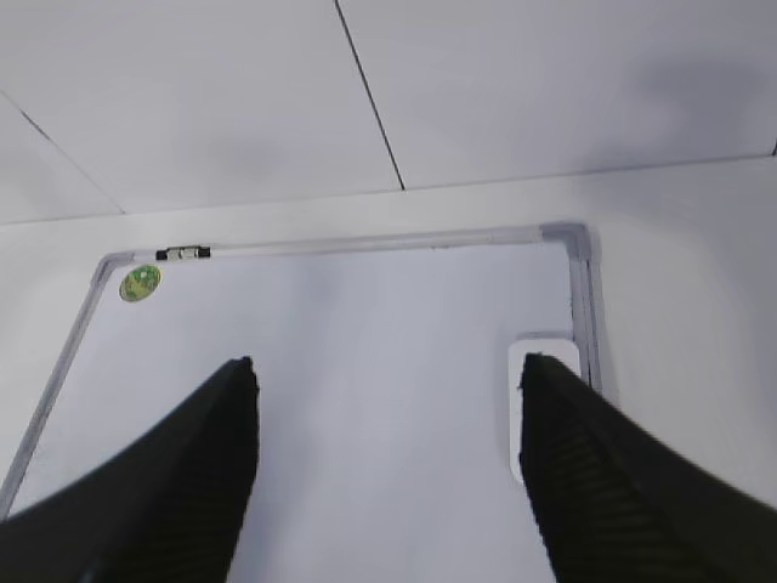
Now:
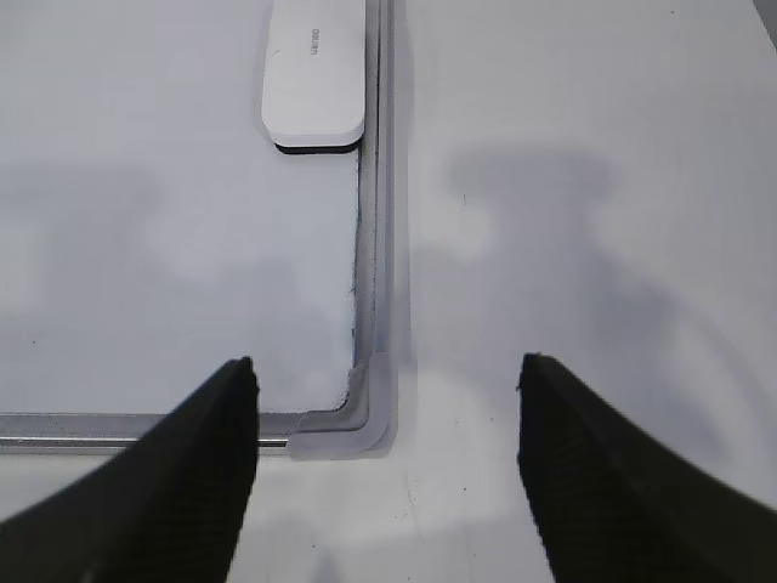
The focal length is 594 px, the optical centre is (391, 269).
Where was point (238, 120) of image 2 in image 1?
[488, 460]
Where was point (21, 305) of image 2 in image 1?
out of view
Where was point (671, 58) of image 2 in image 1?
out of view
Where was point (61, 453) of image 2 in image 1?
out of view
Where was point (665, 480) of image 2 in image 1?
on the gripper
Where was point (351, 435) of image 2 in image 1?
out of view
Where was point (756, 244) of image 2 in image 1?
out of view
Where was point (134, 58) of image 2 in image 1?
[407, 397]
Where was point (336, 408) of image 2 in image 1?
out of view
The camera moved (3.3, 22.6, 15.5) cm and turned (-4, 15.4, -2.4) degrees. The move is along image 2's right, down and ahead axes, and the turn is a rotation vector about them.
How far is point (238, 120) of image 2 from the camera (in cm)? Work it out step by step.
In image 1: (488, 460)
Lens distortion: small
Corrected for the turn = (488, 460) rotated by (4, -15.4, 2.4) degrees = (320, 415)
Disparity in y = 415 - 120 = 295 px
Pixels from centre = 415 - 269 = 146 px
Depth = (focal length * move down - pixels from centre * move ahead) / disparity = (594 * 22.6 - 146 * 15.5) / 295 = (13424.4 - 2263) / 295 = 11161.4 / 295 = 37.8 cm
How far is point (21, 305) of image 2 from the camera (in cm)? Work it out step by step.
In image 1: out of view, so can't triangulate
Estimated depth ≈ 32.1 cm
